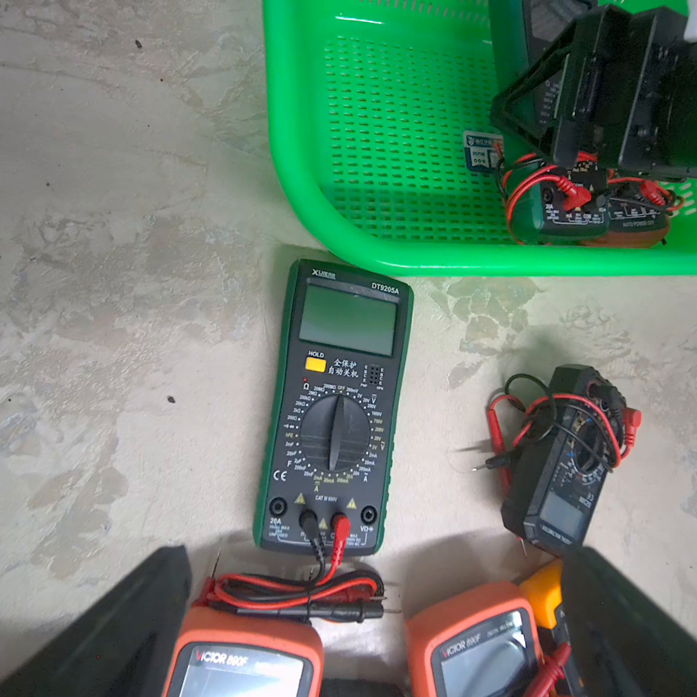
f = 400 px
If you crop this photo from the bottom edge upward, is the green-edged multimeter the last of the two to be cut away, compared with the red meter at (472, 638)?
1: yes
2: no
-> 1
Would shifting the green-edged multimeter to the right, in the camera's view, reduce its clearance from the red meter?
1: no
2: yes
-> 2
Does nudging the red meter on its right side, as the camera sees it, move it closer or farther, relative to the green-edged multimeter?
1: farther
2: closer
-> 2
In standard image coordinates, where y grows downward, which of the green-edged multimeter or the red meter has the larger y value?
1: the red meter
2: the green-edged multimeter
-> 1
